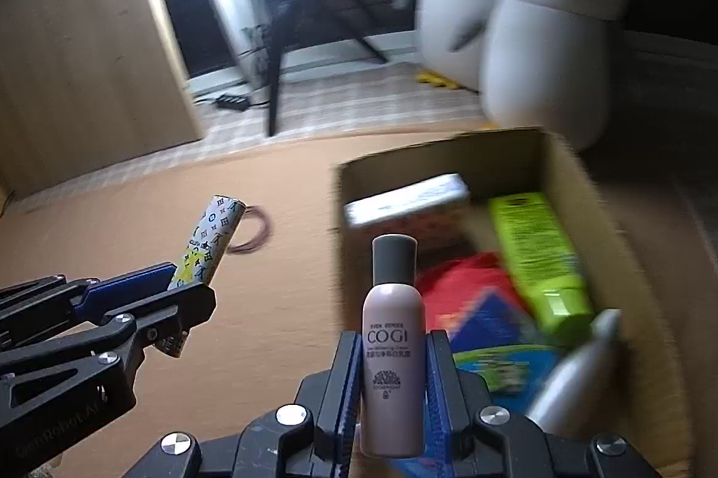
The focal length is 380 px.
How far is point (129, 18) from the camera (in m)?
0.327
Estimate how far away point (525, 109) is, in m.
0.287
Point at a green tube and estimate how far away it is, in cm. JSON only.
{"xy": [536, 248], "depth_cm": 24.4}
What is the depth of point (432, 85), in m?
0.438
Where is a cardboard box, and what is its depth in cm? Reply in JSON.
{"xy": [643, 408], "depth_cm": 17.8}
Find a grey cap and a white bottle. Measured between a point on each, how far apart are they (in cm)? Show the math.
Grey cap: pixel (395, 251), depth ≈ 12.3 cm
White bottle: pixel (395, 307), depth ≈ 11.1 cm
Offset in the image plane ≈ 1.6 cm
Depth offset = 12.3 − 11.1 = 1.2 cm
Total distance = √(offset in the image plane² + depth offset²) = √(1.6² + 1.2²) = 2.0 cm
